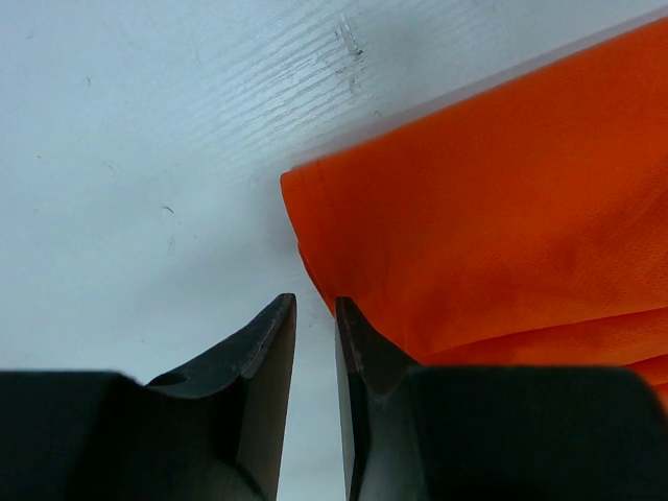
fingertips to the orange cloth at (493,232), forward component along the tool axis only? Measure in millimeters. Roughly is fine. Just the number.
17

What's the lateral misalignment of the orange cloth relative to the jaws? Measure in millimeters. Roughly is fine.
right 63

